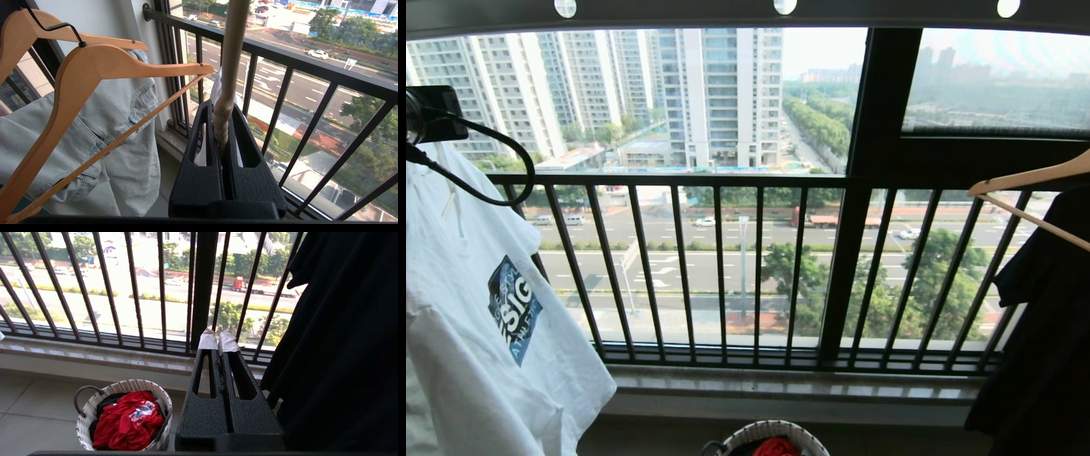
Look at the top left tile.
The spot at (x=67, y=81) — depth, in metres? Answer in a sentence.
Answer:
In camera coordinates, the spot at (x=67, y=81) has a depth of 0.244 metres.
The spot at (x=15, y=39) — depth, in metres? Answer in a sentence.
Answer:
In camera coordinates, the spot at (x=15, y=39) has a depth of 0.331 metres.
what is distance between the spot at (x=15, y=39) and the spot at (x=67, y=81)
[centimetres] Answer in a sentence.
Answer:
The actual distance between the spot at (x=15, y=39) and the spot at (x=67, y=81) is close to 18.8 centimetres.
